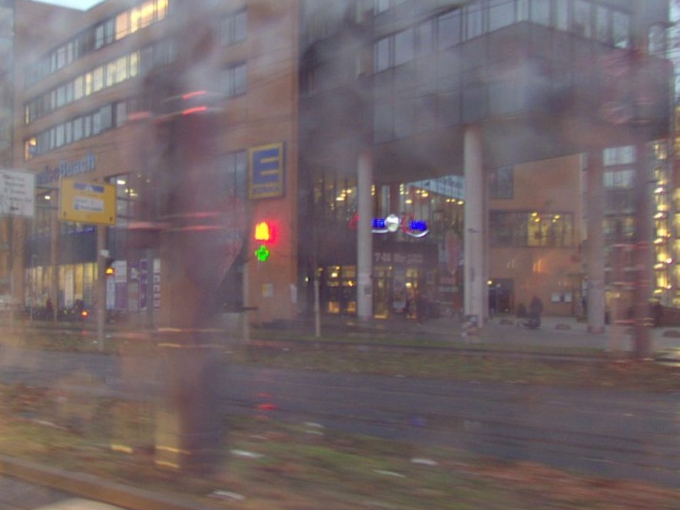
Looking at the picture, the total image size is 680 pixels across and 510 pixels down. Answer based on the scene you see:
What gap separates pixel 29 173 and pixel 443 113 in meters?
20.4

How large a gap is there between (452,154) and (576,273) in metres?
33.6

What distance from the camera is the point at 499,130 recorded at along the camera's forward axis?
41.0 meters

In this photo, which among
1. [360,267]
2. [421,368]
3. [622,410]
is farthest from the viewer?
[360,267]

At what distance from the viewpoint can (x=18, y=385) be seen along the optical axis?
42.7 feet

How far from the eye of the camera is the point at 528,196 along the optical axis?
74.7 meters

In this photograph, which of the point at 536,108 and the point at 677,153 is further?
the point at 536,108

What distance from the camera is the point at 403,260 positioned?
49.7 metres

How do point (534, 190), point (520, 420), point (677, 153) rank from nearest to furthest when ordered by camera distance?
point (520, 420) < point (677, 153) < point (534, 190)

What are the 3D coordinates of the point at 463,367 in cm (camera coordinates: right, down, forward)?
(288, 266, 1963)

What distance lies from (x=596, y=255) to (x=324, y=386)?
33.7 m

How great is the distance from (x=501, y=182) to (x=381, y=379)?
63.0 meters

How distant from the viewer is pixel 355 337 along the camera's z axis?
3579cm

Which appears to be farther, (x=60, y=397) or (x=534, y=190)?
(x=534, y=190)

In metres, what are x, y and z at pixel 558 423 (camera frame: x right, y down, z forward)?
(2.78, 2.16, 10.90)

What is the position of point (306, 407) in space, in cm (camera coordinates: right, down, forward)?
(-53, 226, 1185)

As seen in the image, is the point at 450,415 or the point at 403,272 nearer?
the point at 450,415

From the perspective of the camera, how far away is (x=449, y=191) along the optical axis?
67965 millimetres

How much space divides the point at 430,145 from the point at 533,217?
107 ft

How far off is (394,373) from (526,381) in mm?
2717

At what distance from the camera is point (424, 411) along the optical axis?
1179 centimetres

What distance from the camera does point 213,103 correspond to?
19.7 feet

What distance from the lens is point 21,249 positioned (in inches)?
1129
